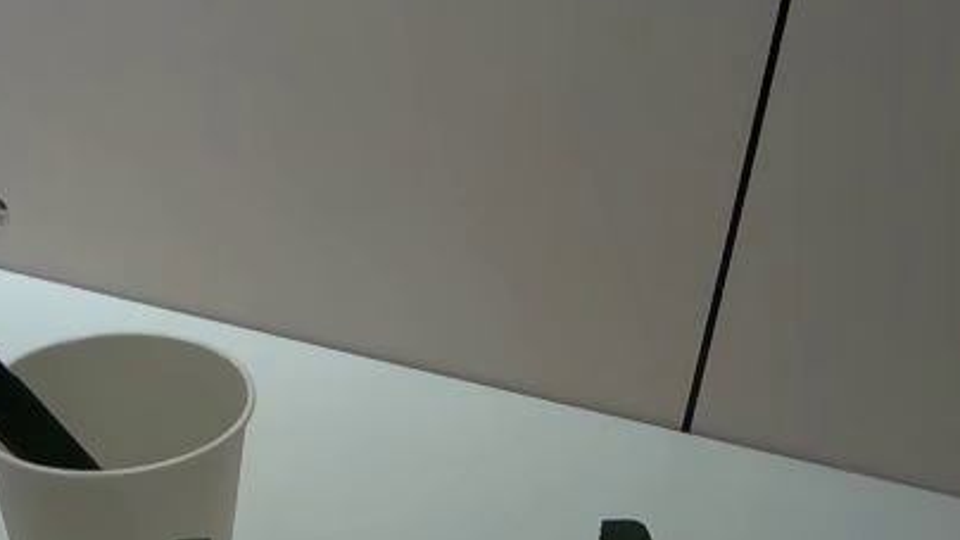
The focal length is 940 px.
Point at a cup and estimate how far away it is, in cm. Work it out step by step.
Pixel: (129, 534)
Edge pixels: (4, 521), (242, 446)
Size in the image = √((242 - 4)² + (521 - 446)²) = 250 px
Physical size ≈ 7.7 cm
Depth = focal length × physical size / size in the image = 940 × 7.7 / 250 = 29.0 cm
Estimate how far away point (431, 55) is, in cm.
48.5
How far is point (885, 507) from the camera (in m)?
0.470
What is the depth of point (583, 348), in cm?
52.2
